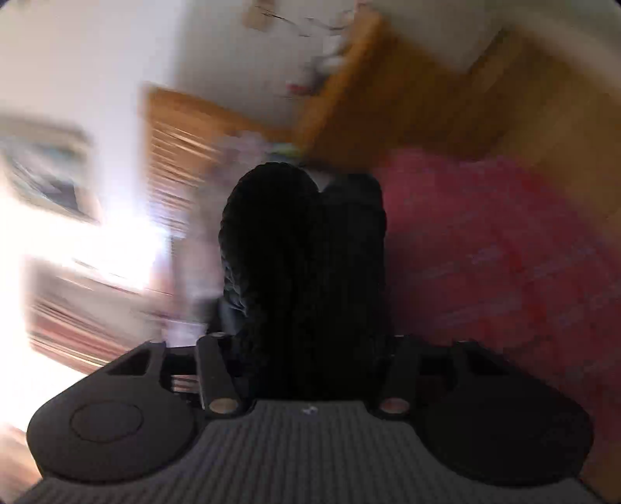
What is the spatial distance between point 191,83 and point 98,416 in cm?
113.2

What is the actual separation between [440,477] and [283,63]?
3.484ft

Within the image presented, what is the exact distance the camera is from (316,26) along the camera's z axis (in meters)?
0.73

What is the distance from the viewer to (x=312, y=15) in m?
0.70

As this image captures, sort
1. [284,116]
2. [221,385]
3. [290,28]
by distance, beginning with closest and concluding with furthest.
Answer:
[221,385] → [290,28] → [284,116]

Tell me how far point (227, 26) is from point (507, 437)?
1.10m

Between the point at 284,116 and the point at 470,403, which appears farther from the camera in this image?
the point at 284,116

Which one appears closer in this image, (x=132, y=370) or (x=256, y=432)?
(x=256, y=432)

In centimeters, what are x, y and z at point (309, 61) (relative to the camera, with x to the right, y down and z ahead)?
(-0.2, -64.9, 83.4)

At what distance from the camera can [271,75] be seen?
0.87m

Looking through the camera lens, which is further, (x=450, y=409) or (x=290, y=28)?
(x=290, y=28)

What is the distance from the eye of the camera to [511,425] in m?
0.04

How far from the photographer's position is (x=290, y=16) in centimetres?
71.3

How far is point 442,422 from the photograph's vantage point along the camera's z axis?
0.156 ft

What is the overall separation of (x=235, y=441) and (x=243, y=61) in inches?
42.32

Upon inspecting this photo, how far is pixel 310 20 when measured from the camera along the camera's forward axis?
719mm

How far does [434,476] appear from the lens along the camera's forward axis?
35 millimetres

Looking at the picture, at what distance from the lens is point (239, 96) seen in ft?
3.06

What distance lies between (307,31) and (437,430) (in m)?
1.04

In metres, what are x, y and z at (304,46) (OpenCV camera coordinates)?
(-0.020, -0.688, 0.793)

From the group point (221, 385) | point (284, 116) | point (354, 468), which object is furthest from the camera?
point (284, 116)

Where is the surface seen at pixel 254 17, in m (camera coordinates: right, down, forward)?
(-0.185, -0.771, 0.709)

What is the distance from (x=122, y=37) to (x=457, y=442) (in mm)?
1233
